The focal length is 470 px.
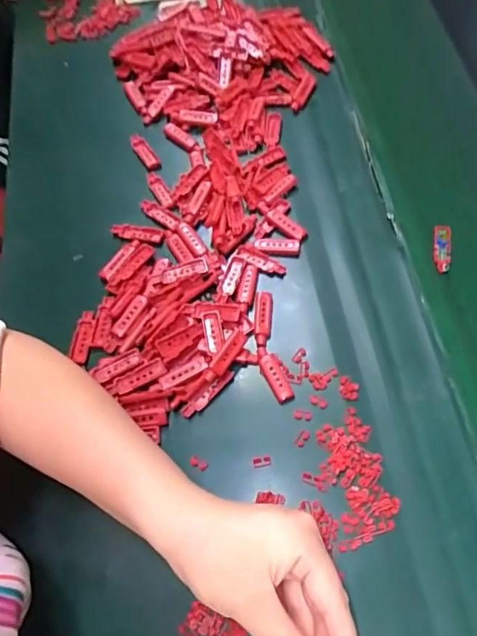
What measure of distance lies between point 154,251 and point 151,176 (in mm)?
105

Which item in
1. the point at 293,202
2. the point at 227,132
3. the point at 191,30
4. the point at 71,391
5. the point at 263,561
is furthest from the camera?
the point at 191,30

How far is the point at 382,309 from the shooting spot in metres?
0.454

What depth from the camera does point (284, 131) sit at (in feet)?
1.901

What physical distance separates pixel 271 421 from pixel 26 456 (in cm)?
18.7

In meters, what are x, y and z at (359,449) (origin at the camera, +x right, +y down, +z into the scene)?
(0.101, 0.111, 0.367)

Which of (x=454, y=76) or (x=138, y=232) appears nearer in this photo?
(x=138, y=232)

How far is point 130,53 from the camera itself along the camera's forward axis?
0.658 metres

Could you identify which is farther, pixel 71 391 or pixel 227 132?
pixel 227 132

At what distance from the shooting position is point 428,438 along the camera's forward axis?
0.362m

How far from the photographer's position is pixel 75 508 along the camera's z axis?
0.381 meters

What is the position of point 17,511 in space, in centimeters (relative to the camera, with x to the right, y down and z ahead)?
(-17.7, 16.1, 38.5)

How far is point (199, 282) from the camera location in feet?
1.556

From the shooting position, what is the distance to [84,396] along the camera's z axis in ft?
1.076

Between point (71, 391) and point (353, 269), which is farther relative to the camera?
point (353, 269)

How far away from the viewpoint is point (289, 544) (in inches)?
8.92

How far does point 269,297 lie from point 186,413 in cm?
13.7

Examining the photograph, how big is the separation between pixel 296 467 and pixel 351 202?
0.977ft

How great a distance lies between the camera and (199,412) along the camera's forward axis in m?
0.411

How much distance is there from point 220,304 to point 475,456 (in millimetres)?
267

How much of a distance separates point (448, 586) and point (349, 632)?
0.440 feet

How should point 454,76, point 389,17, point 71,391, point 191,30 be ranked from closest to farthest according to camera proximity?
point 71,391, point 191,30, point 389,17, point 454,76

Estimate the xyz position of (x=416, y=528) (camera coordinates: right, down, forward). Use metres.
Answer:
(0.137, 0.163, 0.326)
